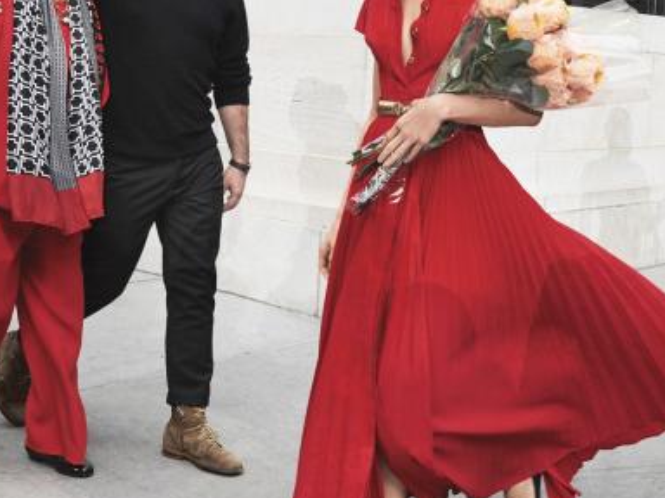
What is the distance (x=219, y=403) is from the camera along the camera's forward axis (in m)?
5.27

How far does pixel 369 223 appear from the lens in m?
3.50

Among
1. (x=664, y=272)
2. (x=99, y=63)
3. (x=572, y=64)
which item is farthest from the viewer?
(x=664, y=272)

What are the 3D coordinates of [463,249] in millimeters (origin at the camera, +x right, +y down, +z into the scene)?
(337, 1, 3436)

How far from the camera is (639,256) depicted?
27.3ft

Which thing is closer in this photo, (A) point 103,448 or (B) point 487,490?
(B) point 487,490

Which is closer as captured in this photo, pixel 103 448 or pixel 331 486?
pixel 331 486

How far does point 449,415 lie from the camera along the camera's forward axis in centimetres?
339

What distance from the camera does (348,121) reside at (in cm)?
673

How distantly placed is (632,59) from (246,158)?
1.67 m

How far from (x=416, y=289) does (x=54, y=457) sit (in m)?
1.63

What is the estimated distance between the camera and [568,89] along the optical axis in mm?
3267

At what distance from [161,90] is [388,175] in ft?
4.12

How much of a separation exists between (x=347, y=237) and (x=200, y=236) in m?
1.06

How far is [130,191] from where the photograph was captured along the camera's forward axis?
4.43 m

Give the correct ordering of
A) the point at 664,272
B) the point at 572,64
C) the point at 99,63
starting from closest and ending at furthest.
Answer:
the point at 572,64, the point at 99,63, the point at 664,272

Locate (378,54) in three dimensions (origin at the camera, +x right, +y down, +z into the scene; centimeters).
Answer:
(12, -52, 354)

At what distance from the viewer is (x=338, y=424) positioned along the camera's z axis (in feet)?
11.1

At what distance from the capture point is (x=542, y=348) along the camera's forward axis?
3582 millimetres

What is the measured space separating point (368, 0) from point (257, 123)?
355 centimetres

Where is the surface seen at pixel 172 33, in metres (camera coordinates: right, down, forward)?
(-0.53, -0.72, 4.34)

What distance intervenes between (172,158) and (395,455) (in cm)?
156

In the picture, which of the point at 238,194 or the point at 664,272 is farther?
the point at 664,272
